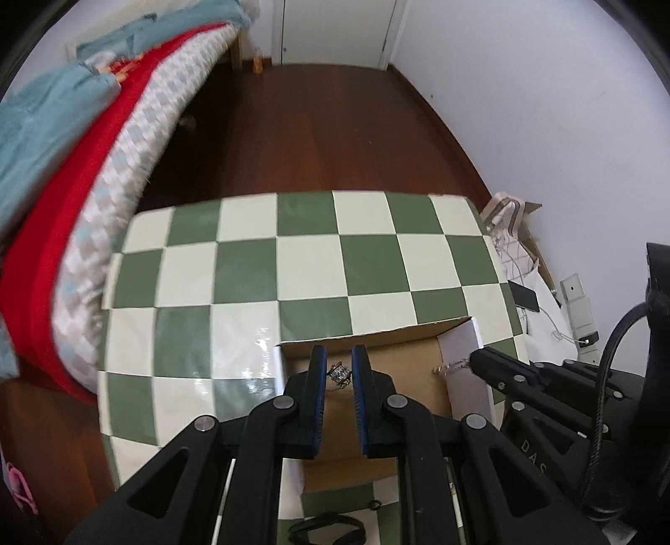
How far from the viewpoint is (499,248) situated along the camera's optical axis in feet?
2.158

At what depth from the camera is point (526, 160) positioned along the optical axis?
0.692m

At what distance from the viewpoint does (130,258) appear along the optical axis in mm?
259

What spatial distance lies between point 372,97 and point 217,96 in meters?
0.963

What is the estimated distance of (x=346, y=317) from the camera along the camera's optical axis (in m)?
0.272

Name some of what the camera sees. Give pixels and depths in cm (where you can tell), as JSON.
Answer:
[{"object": "box floor", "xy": [402, 369], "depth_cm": 25.6}, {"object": "black band", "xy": [326, 530]}]

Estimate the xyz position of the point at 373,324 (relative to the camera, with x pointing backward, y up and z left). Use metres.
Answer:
(-0.272, -0.043, -0.039)

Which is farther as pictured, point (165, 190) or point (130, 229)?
point (165, 190)

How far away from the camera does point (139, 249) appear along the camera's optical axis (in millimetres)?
266

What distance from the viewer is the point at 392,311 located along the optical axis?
0.281 meters

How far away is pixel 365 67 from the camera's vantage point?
1.549 m

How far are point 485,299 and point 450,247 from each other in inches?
3.41

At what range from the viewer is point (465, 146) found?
1041 mm

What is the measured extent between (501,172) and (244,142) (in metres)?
1.127

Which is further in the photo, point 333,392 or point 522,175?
point 522,175

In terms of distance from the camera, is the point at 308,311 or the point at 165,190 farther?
the point at 165,190

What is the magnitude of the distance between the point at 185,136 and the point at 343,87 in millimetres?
1026

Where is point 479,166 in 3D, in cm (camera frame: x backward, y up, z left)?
(-97.7, 55.3, -66.5)
